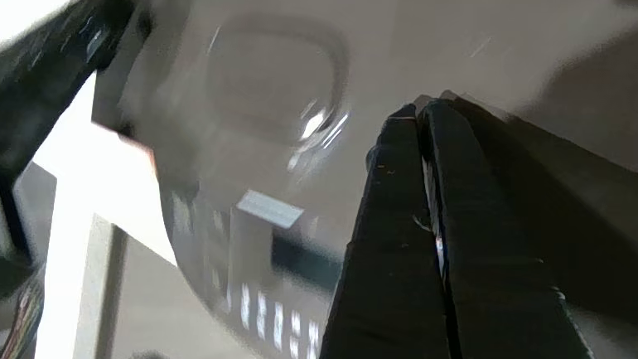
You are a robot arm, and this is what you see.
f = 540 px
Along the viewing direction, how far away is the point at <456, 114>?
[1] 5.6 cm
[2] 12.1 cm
2

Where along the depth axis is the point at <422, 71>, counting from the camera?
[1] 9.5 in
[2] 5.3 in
2

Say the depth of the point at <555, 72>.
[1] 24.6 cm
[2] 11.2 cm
2

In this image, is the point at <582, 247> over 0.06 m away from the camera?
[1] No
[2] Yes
2

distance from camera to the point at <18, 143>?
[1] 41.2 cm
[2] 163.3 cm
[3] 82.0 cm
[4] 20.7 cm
4

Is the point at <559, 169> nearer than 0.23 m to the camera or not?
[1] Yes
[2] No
1

